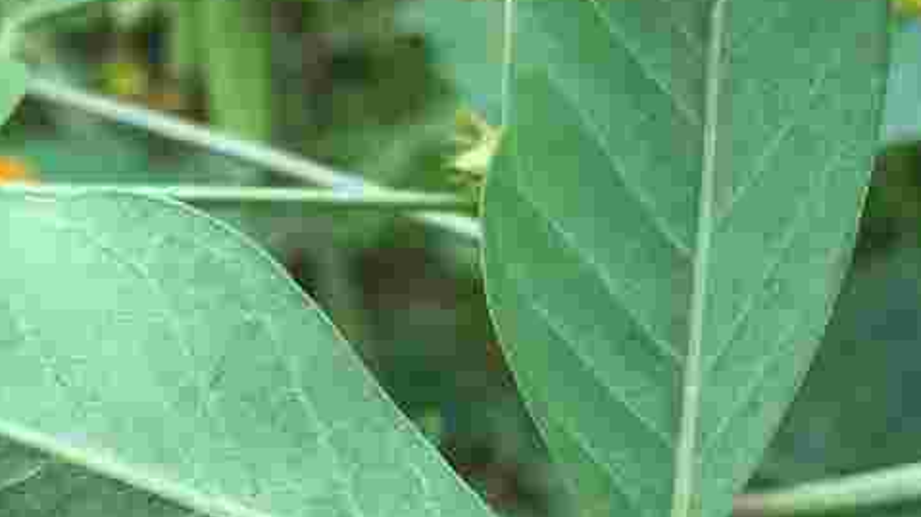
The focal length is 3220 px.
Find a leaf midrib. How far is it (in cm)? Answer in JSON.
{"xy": [172, 487], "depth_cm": 20.3}
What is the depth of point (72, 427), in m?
0.20
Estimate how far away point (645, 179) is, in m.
0.20
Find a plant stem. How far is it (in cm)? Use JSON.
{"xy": [248, 195], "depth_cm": 22.3}
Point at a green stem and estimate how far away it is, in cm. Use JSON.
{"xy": [229, 147], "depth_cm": 24.2}
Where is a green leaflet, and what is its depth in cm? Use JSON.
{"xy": [83, 441], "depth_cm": 20.2}
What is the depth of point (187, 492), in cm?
20.3
